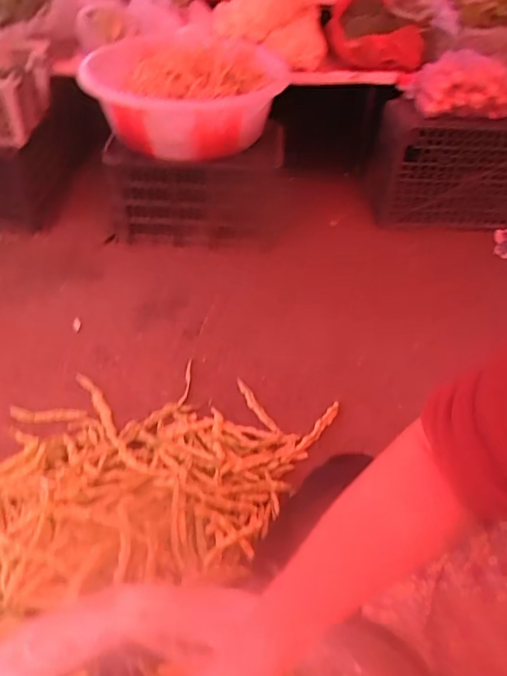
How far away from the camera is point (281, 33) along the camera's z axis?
1.61m

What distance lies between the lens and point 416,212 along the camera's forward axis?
163.9 cm

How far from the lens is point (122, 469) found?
946 millimetres

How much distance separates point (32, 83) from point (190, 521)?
1.23 meters

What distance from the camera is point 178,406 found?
1.09 metres

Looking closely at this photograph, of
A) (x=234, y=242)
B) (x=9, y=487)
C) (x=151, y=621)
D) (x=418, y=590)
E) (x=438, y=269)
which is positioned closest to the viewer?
(x=418, y=590)

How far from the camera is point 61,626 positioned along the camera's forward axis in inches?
18.25

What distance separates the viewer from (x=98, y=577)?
0.79m

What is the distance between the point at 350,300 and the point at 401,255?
23.6 cm

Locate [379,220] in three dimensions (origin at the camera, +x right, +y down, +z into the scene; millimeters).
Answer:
(394, -366, 1626)

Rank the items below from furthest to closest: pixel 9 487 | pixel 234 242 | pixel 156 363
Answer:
pixel 234 242, pixel 156 363, pixel 9 487

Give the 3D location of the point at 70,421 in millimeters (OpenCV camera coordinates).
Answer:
(-373, 170, 1066)

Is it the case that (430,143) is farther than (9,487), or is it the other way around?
(430,143)

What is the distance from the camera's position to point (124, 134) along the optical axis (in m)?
1.31

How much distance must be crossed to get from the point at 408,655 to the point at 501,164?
1512 mm

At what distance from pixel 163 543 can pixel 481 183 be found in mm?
1428

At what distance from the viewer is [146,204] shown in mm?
1435

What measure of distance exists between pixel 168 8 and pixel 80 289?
37.02 inches

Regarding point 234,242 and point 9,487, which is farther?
point 234,242

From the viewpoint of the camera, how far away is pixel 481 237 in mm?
1697

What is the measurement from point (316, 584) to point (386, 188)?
55.74 inches

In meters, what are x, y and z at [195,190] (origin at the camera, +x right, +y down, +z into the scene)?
(-0.154, -0.388, 1.398)
